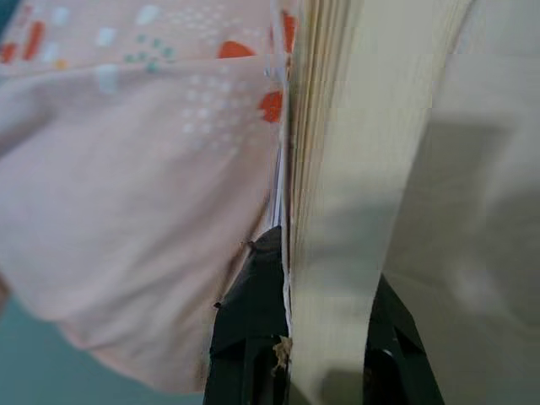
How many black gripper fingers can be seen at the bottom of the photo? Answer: There are two black gripper fingers.
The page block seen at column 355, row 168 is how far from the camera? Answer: It's roughly 63 mm from the lens.
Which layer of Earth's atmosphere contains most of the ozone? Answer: The stratosphere
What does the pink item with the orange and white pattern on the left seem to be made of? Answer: It seems to be made of soft fabric.
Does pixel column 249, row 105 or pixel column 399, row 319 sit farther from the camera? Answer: Pixel column 249, row 105 is further away.
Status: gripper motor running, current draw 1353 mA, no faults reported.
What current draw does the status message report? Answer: The reported current draw is 1353 mA.
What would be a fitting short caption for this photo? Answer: Gripper around a cream-coloured stack beside pink fabric
